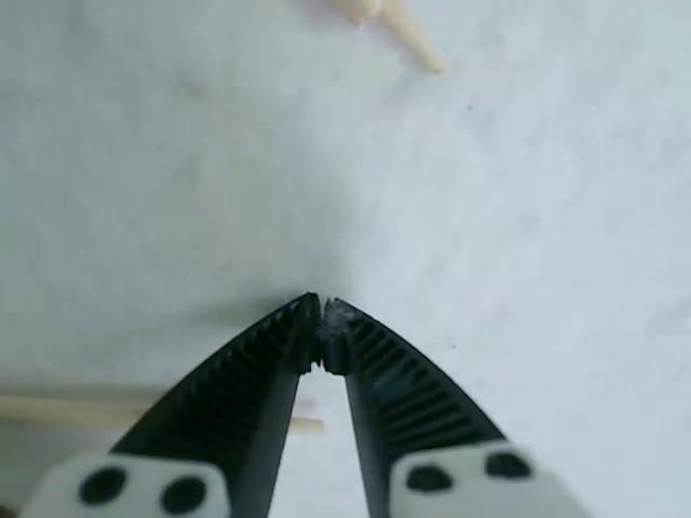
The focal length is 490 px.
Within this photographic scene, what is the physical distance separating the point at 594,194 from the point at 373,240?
7.1cm

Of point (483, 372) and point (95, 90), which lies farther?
point (483, 372)

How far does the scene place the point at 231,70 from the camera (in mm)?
123

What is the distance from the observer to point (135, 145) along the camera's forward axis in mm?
124

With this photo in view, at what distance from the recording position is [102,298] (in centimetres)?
13.4

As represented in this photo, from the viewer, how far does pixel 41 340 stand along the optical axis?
135 mm

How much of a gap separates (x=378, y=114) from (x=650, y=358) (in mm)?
130

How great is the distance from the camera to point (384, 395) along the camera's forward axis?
100 millimetres

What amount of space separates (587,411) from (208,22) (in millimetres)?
174

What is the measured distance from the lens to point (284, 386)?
0.361ft

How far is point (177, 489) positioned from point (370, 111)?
0.100 metres

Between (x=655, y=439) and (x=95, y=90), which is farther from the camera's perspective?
(x=655, y=439)

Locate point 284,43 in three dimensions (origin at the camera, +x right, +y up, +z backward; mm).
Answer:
(-18, 54, -123)

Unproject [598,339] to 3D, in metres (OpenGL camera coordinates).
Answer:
(0.083, -0.027, -0.167)

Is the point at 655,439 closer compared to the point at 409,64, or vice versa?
the point at 409,64

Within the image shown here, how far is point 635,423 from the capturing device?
7.18 inches

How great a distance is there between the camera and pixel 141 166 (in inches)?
4.95

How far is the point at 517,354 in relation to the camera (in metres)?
0.163

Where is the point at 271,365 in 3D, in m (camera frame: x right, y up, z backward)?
(-0.019, -0.024, -0.109)

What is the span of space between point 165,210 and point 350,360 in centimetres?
6.4

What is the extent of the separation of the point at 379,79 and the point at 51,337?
0.114 m
